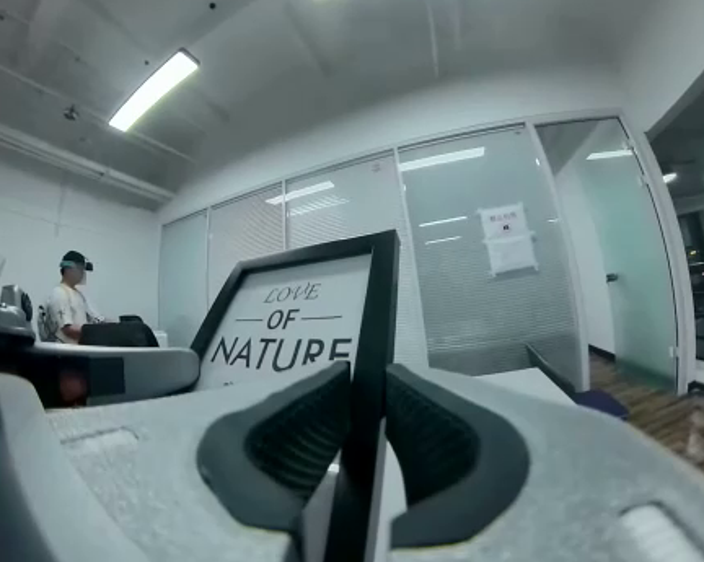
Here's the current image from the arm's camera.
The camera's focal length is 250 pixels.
Q: What depth does the camera see pixel (343, 333) at? (Unit: feet) Format: JSON
A: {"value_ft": 0.4}
Q: What depth does the camera see pixel (202, 149) at? (Unit: feet) Format: JSON
A: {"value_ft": 8.6}
Q: What depth does the camera see pixel (209, 194) at? (Unit: feet) Format: JSON
A: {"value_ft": 8.2}
